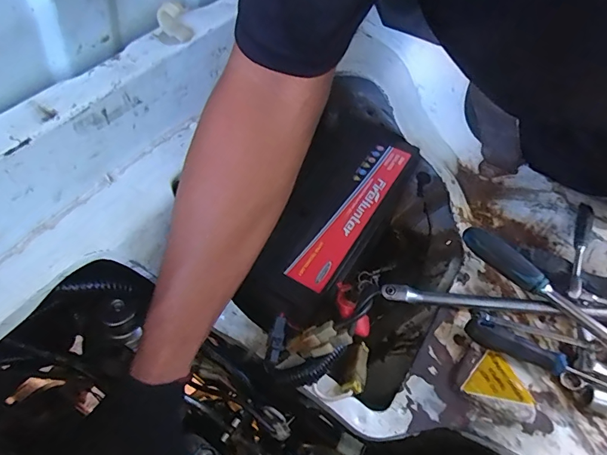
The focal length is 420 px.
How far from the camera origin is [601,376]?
1.487 feet

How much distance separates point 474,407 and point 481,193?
31.9 centimetres

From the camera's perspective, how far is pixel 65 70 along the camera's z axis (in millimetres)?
322

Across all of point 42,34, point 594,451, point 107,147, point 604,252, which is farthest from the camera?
point 604,252

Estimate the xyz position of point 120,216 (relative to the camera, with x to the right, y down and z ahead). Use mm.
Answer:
(-148, -9, 328)

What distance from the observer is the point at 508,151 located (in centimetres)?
55.8

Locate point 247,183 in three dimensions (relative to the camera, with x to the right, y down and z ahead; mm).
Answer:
(-44, -34, 316)

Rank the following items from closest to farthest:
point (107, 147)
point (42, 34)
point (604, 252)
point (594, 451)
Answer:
point (42, 34) → point (107, 147) → point (594, 451) → point (604, 252)

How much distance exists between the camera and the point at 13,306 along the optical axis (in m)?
0.274

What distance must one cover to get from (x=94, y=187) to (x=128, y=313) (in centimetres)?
13.1

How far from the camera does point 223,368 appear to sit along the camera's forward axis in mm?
422

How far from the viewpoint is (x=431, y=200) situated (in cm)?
68.1

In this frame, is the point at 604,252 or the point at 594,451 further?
the point at 604,252

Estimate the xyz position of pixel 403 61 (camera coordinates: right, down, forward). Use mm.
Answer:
(134, -224, 570)

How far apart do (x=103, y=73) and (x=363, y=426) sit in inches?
15.67

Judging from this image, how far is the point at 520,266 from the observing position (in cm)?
49.8

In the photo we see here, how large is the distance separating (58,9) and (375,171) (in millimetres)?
382

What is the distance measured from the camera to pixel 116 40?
35.3cm

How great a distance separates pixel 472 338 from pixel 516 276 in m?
0.092

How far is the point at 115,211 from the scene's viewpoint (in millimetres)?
329

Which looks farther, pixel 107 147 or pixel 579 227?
pixel 579 227

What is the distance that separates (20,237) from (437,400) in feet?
1.352

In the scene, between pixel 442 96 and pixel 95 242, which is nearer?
pixel 95 242
